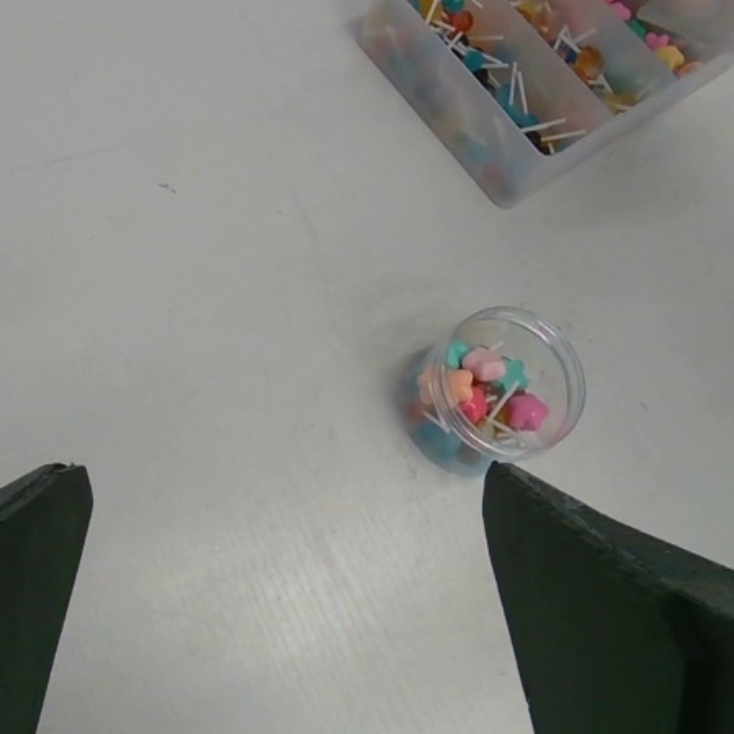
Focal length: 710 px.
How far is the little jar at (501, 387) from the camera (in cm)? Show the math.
Physical size: about 10.2 cm
Edges: (413, 440), (570, 346)
Size in pixels = sqrt((570 - 413)^2 + (440 - 346)^2) = 183 px
Distance = focal length * physical size / size in pixels = 710 * 10.2 / 183 = 39.6 cm
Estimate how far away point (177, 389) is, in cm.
40.1
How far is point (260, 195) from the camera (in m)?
0.454
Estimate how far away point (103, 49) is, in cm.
46.8
